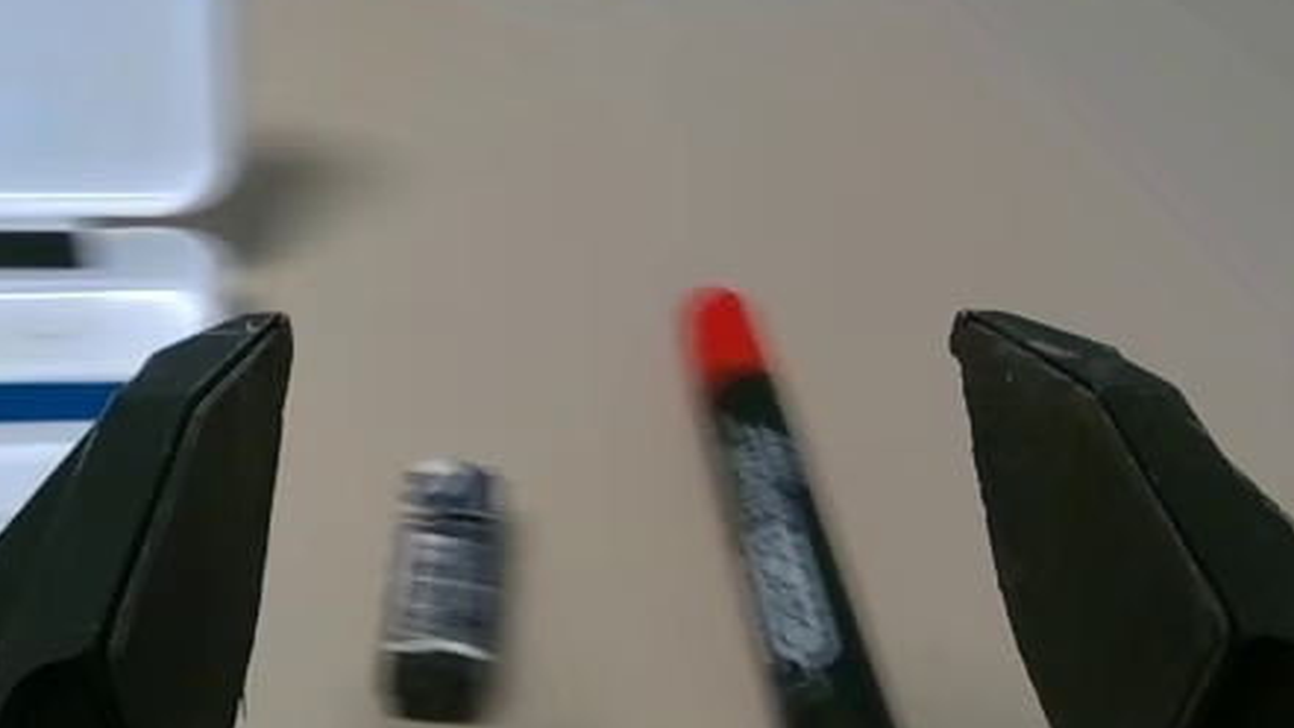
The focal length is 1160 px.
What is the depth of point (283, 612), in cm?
19.5
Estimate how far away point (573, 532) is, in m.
0.21
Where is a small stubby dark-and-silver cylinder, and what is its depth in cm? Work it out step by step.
Location: (450, 550)
Edge pixels: (392, 587), (503, 596)
Span in the image = √((503 − 392)² + (596 − 587)²) = 111 px
Physical span ≈ 1.9 cm
Distance from the camera = focal length × physical span ÷ span in the image = 1160 × 1.9 ÷ 111 = 19.9 cm
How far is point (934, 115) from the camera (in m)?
0.37
